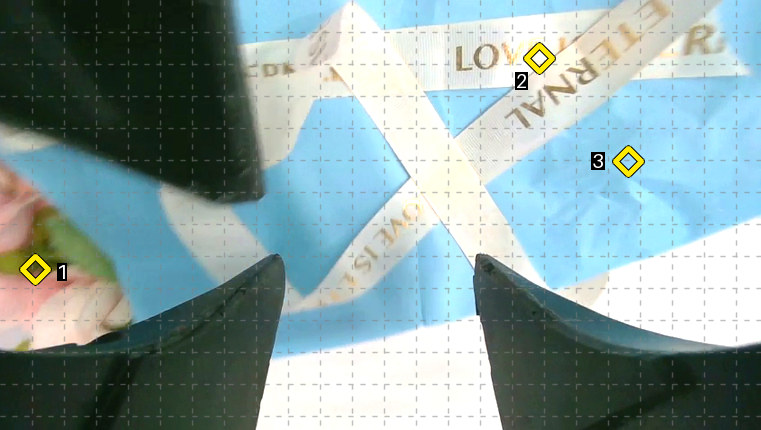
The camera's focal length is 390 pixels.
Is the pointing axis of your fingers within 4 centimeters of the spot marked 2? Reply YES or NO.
NO
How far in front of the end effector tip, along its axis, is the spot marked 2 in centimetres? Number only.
6.2
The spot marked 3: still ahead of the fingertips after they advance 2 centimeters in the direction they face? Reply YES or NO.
YES
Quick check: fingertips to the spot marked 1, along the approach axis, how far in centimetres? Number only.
2.3
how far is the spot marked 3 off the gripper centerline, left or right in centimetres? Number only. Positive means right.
+10.4
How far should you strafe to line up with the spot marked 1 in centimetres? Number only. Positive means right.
-17.5
